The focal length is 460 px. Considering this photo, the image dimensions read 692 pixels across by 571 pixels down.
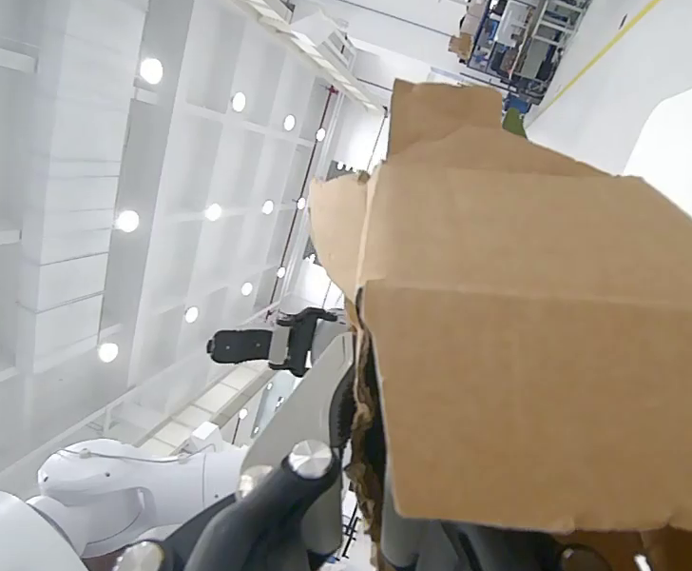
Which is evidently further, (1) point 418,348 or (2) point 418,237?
(2) point 418,237

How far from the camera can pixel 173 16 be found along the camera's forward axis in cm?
441.8

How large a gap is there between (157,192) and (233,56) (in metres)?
1.711

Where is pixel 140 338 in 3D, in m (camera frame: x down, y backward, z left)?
(0.560, -5.052, 2.244)

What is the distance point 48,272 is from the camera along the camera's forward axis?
401.5 cm

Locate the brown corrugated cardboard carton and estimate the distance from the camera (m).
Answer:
(594, 383), 0.064 m

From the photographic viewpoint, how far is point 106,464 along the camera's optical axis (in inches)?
21.92

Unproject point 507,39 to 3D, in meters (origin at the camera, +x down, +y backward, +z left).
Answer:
(-2.525, -4.653, -1.630)

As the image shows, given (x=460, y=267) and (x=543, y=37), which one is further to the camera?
(x=543, y=37)

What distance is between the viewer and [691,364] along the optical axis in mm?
63

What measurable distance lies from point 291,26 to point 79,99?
88.92 inches

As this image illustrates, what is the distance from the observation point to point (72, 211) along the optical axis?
13.356 feet

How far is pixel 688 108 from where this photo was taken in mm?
450

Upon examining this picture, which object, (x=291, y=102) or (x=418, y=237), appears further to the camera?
(x=291, y=102)

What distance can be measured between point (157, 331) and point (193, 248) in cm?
103.1

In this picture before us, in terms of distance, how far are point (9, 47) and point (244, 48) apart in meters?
2.422

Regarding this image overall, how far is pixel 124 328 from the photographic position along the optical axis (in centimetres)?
486.4

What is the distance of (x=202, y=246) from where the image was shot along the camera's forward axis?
18.362 feet
